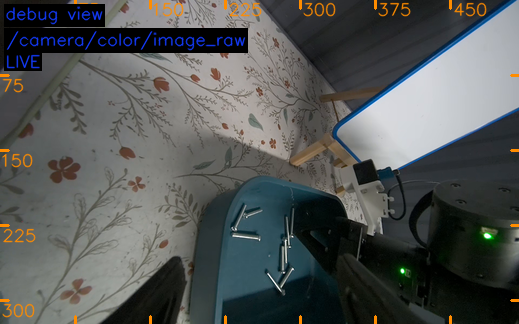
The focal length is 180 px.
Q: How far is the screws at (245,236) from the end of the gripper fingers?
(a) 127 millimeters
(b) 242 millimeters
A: a
